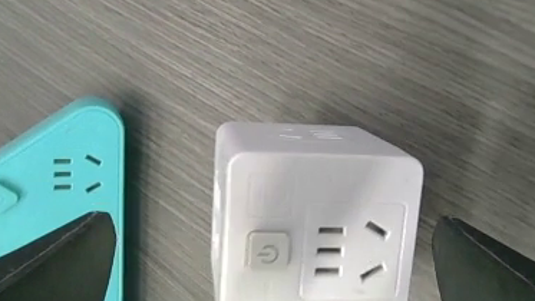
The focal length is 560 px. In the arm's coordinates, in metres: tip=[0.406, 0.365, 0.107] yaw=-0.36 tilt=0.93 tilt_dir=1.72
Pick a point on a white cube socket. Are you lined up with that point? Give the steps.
White cube socket: pixel (316, 254)
Spot straight below the gripper: (297, 217)
Error right in the picture ≈ 0.003 m
Error up in the picture ≈ -0.012 m
Picture right, in the arm's axes = (cos(yaw), sin(yaw)) = (cos(-0.36), sin(-0.36)) = (0.936, -0.352)
Picture up, in the arm's axes = (-sin(yaw), cos(yaw)) = (0.352, 0.936)
Move = error right × picture right + error up × picture up = 0.003 × (0.936, -0.352) + (-0.012) × (0.352, 0.936) = (-0.001, -0.012) m
New position = tip + move = (0.406, 0.365) + (-0.001, -0.012) = (0.405, 0.353) m
Length of the move = √((-0.001)² + (-0.012)²) = 0.012 m
Lined up (within 0.02 m)? 0.012 < 0.02, so yes
